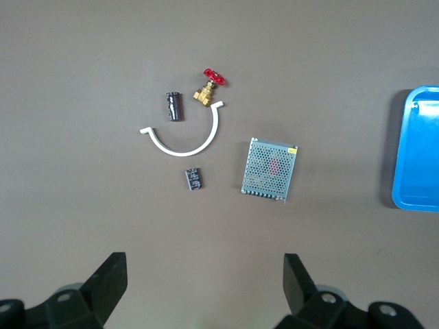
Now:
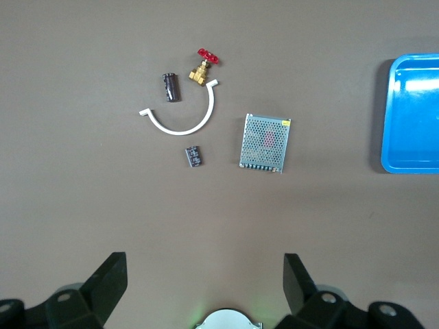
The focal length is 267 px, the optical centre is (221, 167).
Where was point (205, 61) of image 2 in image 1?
[211, 82]
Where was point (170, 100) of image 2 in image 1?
[173, 119]
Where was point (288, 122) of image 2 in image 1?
[294, 150]
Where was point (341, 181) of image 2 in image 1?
[348, 214]
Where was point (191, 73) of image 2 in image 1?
[196, 93]
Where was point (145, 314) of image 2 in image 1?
out of view
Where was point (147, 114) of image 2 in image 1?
[147, 133]
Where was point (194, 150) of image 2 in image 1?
[194, 173]
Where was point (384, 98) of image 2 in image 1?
[398, 129]
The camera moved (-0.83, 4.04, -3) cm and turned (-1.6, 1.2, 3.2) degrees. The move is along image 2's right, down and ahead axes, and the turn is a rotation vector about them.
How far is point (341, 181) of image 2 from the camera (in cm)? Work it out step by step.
Same point in image 1: (348, 214)
Lens distortion: small
With the camera's turn undone = (348, 214) rotated by (1.6, -1.2, -3.2) degrees = (343, 199)
Disparity in y = 199 - 181 = 18 px
Pixels from centre = 199 - 167 = 32 px
Depth = (focal length · move down - pixels from centre · move ahead) / disparity = (267 · 4.04 - 32 · (-3)) / 18 = (1078.68 - (-96)) / 18 = 1174.68 / 18 = 65.3 cm
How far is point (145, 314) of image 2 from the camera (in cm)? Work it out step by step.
Same point in image 1: out of view, so can't triangulate
Depth ≈ 74.8 cm
